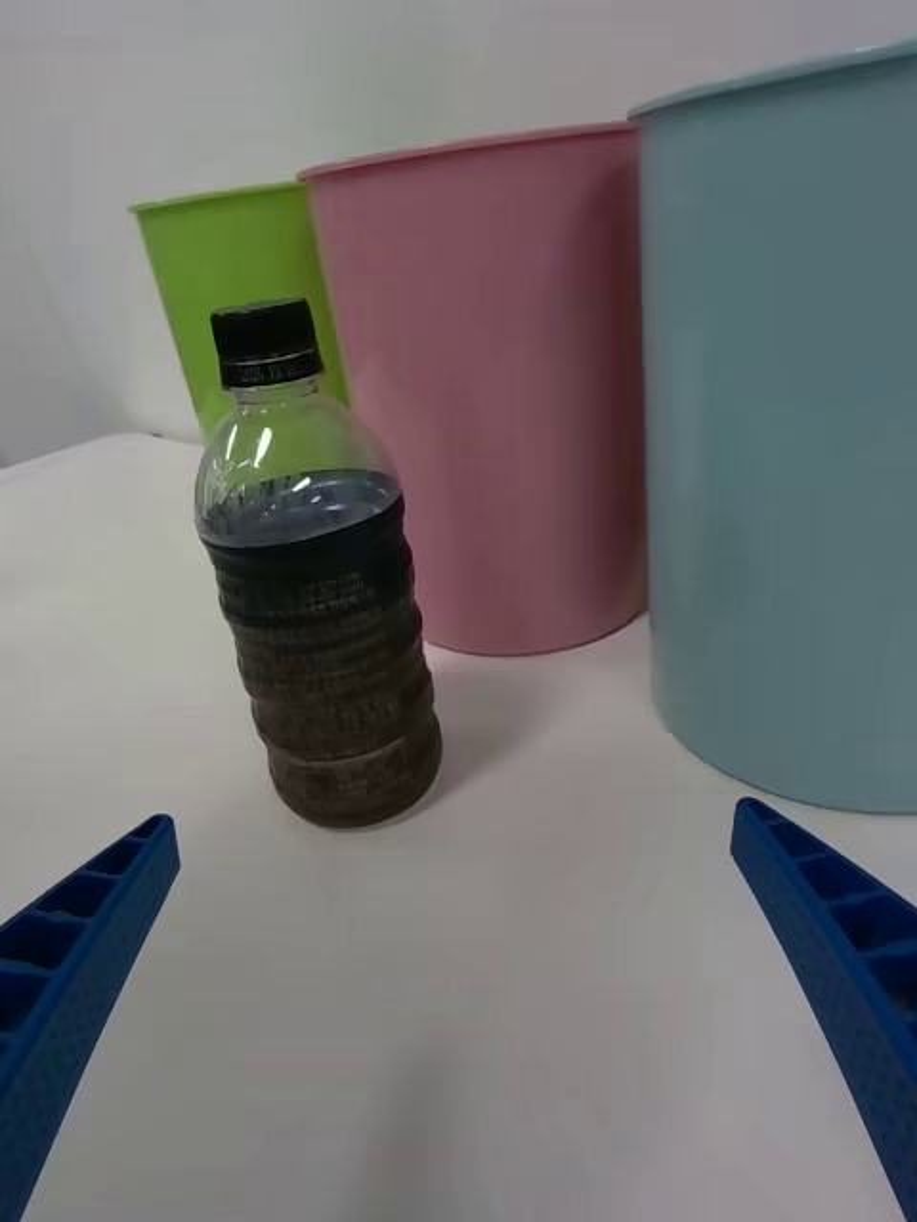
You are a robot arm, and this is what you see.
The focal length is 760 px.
Using the camera axes x right, y down, z forward, what are the x, y, z coordinates of the bottle in millimetres?

(-44, -26, 226)

